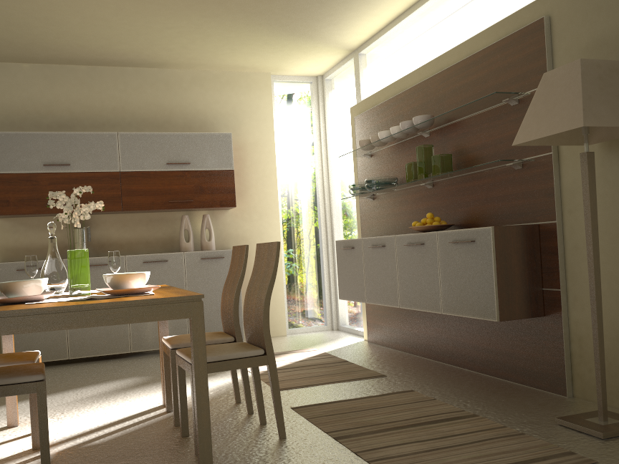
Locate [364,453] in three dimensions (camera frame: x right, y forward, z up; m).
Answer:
(0.25, 2.92, -1.03)

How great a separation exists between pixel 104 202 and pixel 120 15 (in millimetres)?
1829

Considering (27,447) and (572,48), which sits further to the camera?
(572,48)

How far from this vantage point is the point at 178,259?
6460mm

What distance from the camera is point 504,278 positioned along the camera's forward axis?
380cm

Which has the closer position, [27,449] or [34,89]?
[27,449]

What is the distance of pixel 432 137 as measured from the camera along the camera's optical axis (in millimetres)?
5022

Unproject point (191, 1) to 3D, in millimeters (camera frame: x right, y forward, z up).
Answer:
(-938, 5099, 1837)

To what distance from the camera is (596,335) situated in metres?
3.12

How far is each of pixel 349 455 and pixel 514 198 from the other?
81.4 inches

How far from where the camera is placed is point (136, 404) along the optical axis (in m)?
4.22

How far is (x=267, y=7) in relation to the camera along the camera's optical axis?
5.33m

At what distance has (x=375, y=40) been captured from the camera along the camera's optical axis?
6.18 meters

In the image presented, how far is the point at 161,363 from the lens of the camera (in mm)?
4114

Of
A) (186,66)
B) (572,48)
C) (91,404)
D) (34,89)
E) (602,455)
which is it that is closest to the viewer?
(602,455)

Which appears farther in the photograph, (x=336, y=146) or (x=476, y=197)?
(x=336, y=146)

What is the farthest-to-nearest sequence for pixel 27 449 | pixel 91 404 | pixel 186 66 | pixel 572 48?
pixel 186 66, pixel 91 404, pixel 572 48, pixel 27 449

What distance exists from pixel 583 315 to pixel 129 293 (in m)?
2.52

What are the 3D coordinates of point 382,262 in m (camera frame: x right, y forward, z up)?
(0.59, 5.18, -0.25)

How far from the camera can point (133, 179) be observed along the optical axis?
635 cm

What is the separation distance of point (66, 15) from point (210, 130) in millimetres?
2082

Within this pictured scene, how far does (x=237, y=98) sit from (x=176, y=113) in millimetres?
705

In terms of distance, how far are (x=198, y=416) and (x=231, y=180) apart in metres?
4.08
